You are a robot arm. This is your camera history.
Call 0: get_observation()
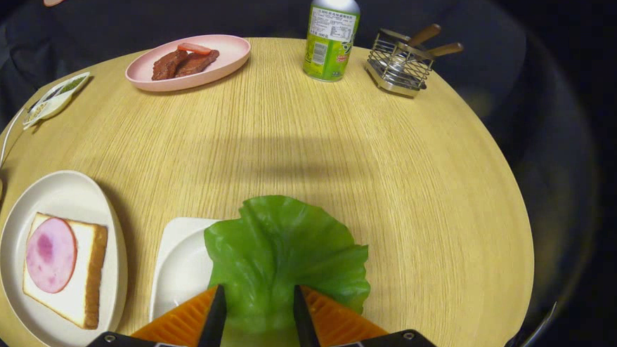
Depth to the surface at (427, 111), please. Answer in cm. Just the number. 32.7
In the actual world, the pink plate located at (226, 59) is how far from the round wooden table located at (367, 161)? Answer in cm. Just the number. 29.1
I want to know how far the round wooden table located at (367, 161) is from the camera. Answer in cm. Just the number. 23.5
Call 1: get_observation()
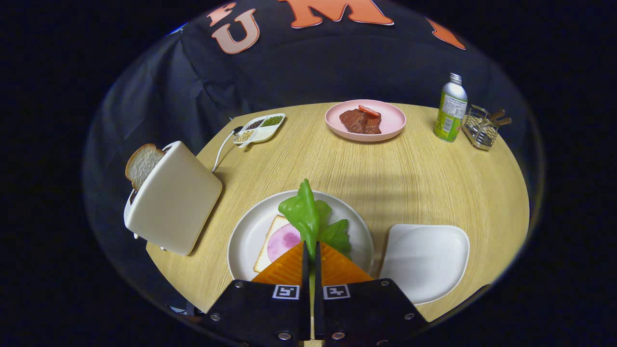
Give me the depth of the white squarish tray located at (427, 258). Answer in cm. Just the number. 14.3
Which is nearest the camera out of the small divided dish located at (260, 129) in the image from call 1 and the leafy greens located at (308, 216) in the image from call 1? leafy greens
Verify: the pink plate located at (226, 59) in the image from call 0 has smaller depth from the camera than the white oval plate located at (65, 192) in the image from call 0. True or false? False
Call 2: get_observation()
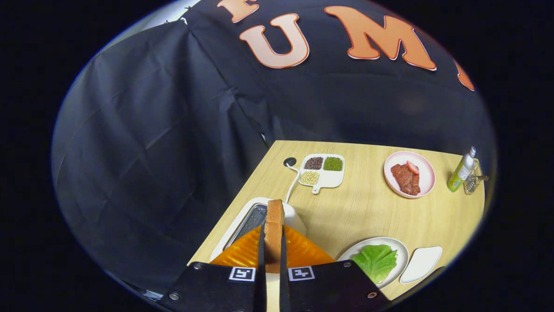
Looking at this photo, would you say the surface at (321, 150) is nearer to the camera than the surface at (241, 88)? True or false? True
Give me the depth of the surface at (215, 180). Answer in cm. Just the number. 92.2
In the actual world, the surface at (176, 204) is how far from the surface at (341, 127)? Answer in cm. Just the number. 99.8
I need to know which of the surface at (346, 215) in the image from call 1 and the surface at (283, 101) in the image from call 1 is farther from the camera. surface at (283, 101) in the image from call 1
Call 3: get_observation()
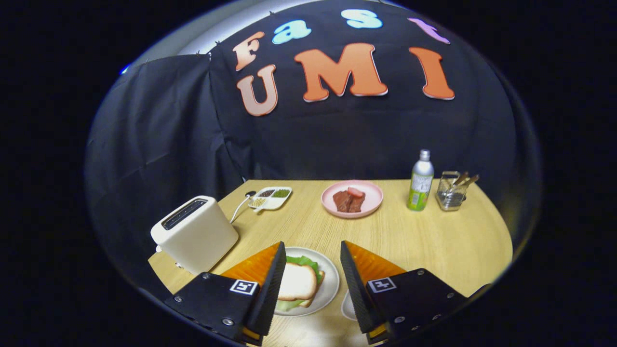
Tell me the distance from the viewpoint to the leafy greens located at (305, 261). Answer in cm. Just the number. 29.5
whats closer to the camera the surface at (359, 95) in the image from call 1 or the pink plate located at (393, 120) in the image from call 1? pink plate located at (393, 120) in the image from call 1
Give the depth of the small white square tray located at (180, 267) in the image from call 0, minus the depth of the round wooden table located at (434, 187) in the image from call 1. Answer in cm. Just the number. -7.4
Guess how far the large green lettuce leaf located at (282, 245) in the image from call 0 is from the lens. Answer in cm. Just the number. 14.7
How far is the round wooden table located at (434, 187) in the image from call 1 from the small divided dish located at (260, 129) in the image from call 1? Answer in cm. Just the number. 48.5
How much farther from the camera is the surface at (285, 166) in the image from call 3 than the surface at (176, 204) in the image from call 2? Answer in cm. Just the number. 23.5
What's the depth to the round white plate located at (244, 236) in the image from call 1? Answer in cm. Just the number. 21.8
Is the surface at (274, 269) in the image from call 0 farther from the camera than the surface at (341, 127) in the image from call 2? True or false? False
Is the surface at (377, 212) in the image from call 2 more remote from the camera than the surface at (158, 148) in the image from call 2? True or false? False
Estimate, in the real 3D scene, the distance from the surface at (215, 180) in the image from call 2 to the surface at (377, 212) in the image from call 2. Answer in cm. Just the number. 89.8
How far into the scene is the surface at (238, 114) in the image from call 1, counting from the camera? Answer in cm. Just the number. 84.2
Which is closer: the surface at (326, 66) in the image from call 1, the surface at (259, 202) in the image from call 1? surface at (259, 202) in the image from call 1
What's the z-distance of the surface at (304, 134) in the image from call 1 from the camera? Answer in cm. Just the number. 40.1
